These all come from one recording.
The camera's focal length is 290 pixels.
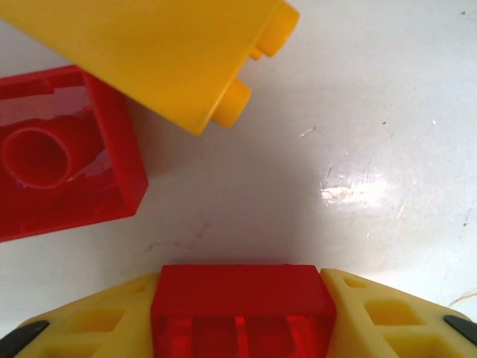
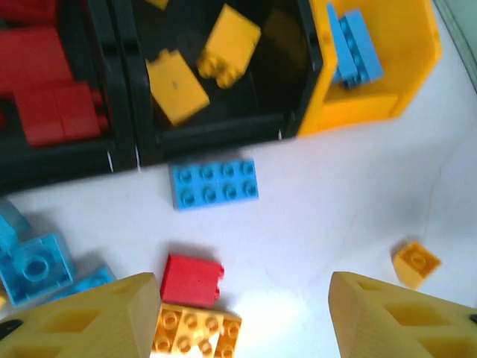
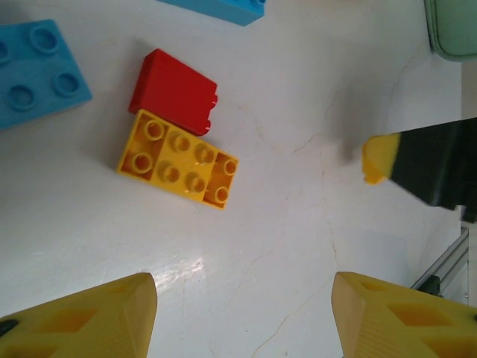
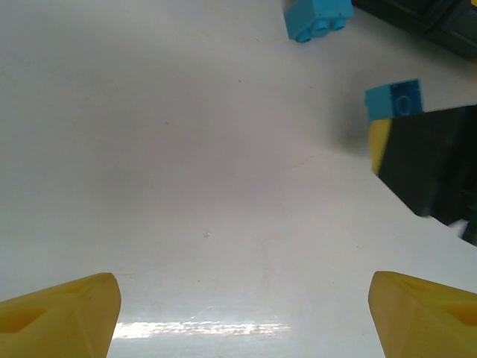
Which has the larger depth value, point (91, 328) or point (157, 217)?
Point (157, 217) is the more distant one.
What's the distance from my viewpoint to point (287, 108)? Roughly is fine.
It's roughly 21 centimetres from the lens.
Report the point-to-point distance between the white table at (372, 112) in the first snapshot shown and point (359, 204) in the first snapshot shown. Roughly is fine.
3 centimetres or so.
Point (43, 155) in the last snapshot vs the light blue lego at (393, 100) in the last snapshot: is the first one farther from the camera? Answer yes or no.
No
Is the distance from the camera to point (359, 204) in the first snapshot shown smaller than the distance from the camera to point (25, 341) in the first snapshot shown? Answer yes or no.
No
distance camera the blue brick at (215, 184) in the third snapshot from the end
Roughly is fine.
It's roughly 22 centimetres from the lens.
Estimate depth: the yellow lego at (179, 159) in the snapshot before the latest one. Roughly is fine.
Estimated at 15 centimetres.
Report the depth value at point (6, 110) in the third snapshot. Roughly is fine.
About 10 centimetres from the camera.
